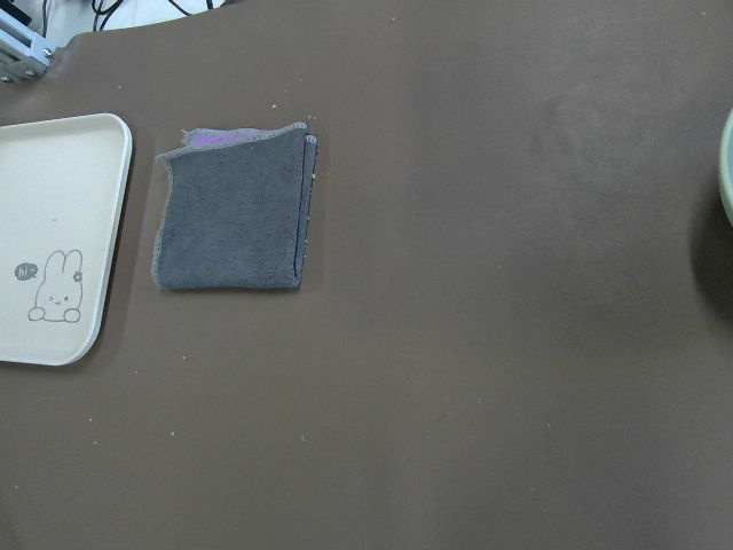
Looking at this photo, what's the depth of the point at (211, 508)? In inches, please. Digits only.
14.4
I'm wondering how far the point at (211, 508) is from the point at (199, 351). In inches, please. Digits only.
4.3
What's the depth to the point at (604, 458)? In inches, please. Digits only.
11.5
